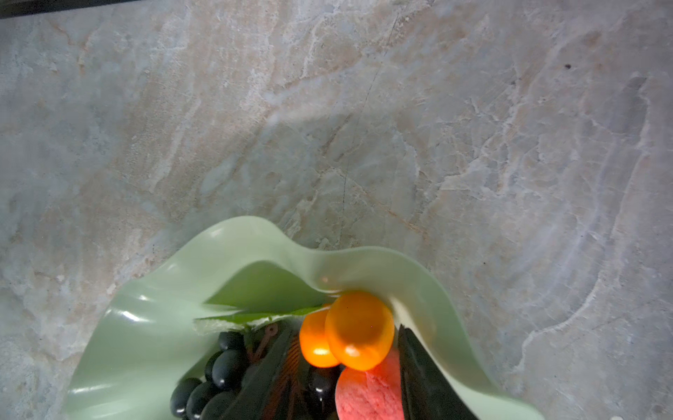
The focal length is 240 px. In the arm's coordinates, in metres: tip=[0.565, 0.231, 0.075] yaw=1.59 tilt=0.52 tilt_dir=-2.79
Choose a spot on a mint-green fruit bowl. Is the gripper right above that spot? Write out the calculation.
Mint-green fruit bowl: pixel (188, 285)
Spot straight below the gripper: (347, 330)
Gap right in the image: about -0.082 m
Gap up in the image: about 0.015 m
Image right, in the arm's axes = (cos(yaw), sin(yaw)) = (cos(1.59), sin(1.59)) = (-0.019, 1.000)
Image up, in the arm's axes = (-sin(yaw), cos(yaw)) = (-1.000, -0.019)
Move = gap right * image right + gap up * image up = -0.082 * (-0.019, 1.000) + 0.015 * (-1.000, -0.019) = (-0.013, -0.082) m
Goal = tip + move = (0.565, 0.231) + (-0.013, -0.082) = (0.552, 0.149) m
Length of the move = sqrt((-0.013)^2 + (-0.082)^2) = 0.083 m
Lined up (within 0.02 m)? 0.083 >= 0.02, so no
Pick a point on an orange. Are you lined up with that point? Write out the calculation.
Orange: pixel (319, 356)
Spot straight below the gripper: (347, 330)
Gap right in the image: about -0.019 m
Gap up in the image: about -0.024 m
Image right, in the arm's axes = (cos(yaw), sin(yaw)) = (cos(1.59), sin(1.59)) = (-0.019, 1.000)
Image up, in the arm's axes = (-sin(yaw), cos(yaw)) = (-1.000, -0.019)
Move = gap right * image right + gap up * image up = -0.019 * (-0.019, 1.000) + (-0.024) * (-1.000, -0.019) = (0.024, -0.019) m
Goal = tip + move = (0.565, 0.231) + (0.024, -0.019) = (0.589, 0.212) m
Length of the move = sqrt(0.024^2 + (-0.019)^2) = 0.031 m
Lined up (within 0.02 m)? 0.031 >= 0.02, so no
